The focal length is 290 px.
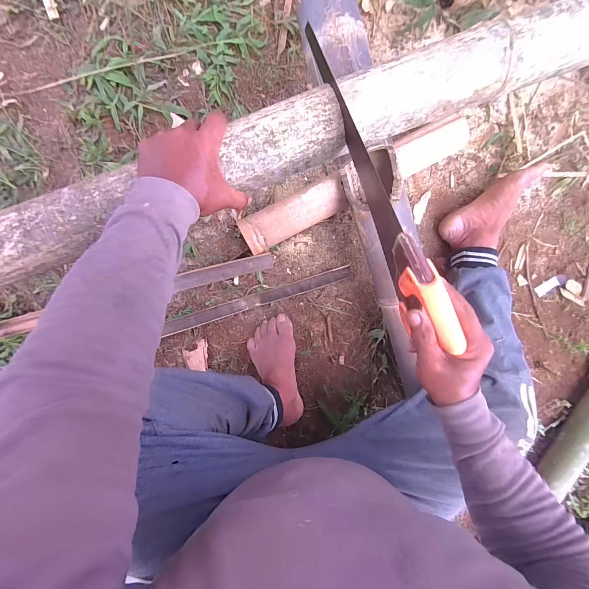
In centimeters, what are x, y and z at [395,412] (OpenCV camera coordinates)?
(16.8, 19.8, 46.5)

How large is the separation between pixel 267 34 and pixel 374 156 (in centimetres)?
35.2

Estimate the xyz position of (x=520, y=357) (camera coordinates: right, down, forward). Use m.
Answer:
(0.393, 0.112, 0.482)

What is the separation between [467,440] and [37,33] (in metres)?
0.96

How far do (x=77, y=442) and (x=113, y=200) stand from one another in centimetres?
30.8

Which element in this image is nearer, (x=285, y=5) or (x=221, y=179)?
(x=221, y=179)

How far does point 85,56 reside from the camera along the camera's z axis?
571 millimetres

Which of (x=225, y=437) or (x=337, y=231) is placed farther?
(x=337, y=231)

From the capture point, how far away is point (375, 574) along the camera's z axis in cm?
17.0

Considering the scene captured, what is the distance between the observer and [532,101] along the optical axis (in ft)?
2.07

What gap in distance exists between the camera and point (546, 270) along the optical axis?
657mm

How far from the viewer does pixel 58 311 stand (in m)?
0.22

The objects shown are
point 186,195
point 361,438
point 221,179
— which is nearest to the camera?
point 186,195

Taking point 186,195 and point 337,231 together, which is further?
point 337,231

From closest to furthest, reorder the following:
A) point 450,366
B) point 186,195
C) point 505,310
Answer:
point 450,366 < point 186,195 < point 505,310

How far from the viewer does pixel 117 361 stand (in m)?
0.22

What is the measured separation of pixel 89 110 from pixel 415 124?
22.52 inches

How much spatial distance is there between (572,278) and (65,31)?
1.17 metres

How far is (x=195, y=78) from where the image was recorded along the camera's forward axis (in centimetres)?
58.8

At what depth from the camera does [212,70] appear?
1.887 ft

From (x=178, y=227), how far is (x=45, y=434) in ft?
0.71

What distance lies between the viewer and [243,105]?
595mm

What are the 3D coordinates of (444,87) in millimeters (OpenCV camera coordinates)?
(197, -268, 381)
